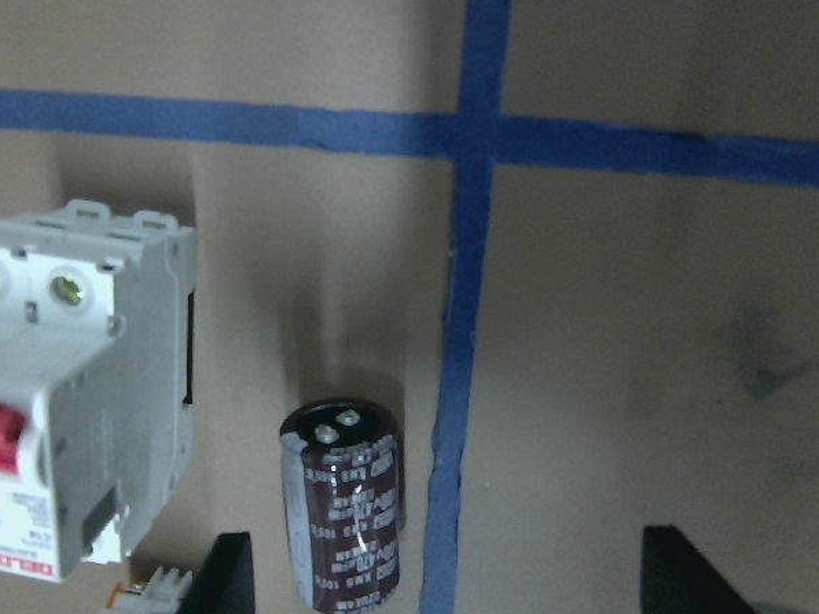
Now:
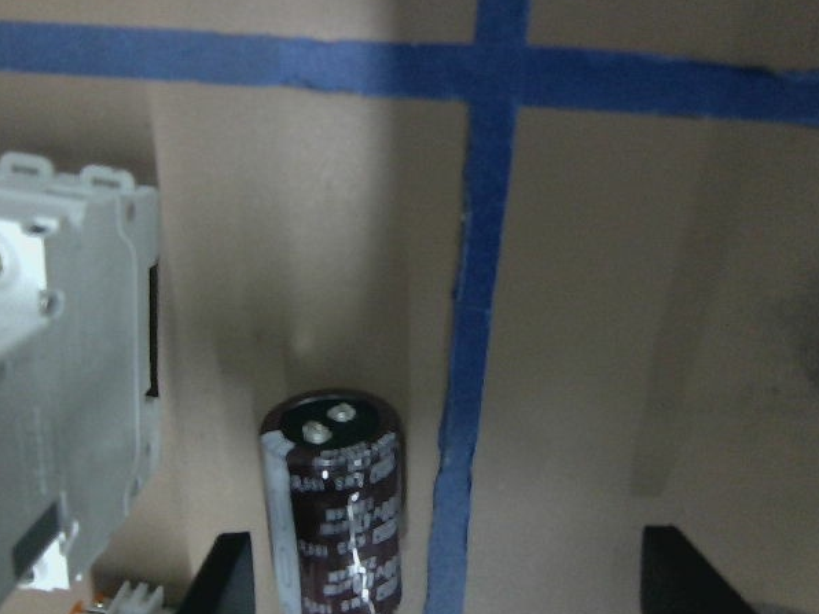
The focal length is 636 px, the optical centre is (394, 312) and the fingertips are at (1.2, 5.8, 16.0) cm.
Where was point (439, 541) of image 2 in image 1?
[433, 532]
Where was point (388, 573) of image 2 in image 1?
[387, 555]
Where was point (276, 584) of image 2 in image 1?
[292, 564]
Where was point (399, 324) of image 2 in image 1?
[397, 343]
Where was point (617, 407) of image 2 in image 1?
[585, 415]
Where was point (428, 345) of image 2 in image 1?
[422, 361]
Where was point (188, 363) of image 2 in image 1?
[217, 374]
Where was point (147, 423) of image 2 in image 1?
[183, 426]
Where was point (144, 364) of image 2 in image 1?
[182, 376]
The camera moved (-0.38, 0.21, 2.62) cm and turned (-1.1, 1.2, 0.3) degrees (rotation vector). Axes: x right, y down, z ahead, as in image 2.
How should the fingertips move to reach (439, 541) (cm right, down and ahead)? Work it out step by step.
Match in image 1: (433, 532)
Lens distortion: small
Corrected for the turn = (433, 532) rotated by (1.1, -1.2, -0.3) degrees = (421, 518)
Shift in y = 518 - 541 = -23 px
Pixels from centre = 518 - 312 = 206 px
Depth = (focal length · move down - pixels from centre · move ahead) / shift = (636 · 0.21 - 206 · 2.62) / (-23) = (133.56 - 539.72) / (-23) = -406.16 / (-23) = 17.7 cm
Right of the camera = (x - centre x) · depth / focal length = (439 - 394) · 17.7 / 636 = 1.3 cm
Down from the camera = (y - centre y) · depth / focal length = (541 - 312) · 17.7 / 636 = 6.4 cm
Offset = (right, down, depth) - fingertips = (1.3, 6.4, 17.7) - (1.2, 5.8, 16.0) = (0.1, 0.6, 1.7) cm
Between the fingers? no
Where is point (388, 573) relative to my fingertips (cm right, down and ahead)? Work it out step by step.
Match in image 1: (387, 555)
Lens distortion: small
Corrected for the turn = (387, 555) rotated by (1.1, -1.2, -0.3) degrees = (375, 541)
Shift in y = 541 - 573 = -32 px
Pixels from centre = 541 - 312 = 229 px
Depth = (focal length · move down - pixels from centre · move ahead) / shift = (636 · 0.21 - 229 · 2.62) / (-32) = (133.56 - 599.98) / (-32) = -466.42 / (-32) = 14.6 cm
Right of the camera = (x - centre x) · depth / focal length = (388 - 394) · 14.6 / 636 = -0.1 cm
Down from the camera = (y - centre y) · depth / focal length = (573 - 312) · 14.6 / 636 = 6.0 cm
Offset = (right, down, depth) - fingertips = (-0.1, 6.0, 14.6) - (1.2, 5.8, 16.0) = (-1.3, 0.2, -1.4) cm
Between the fingers? yes
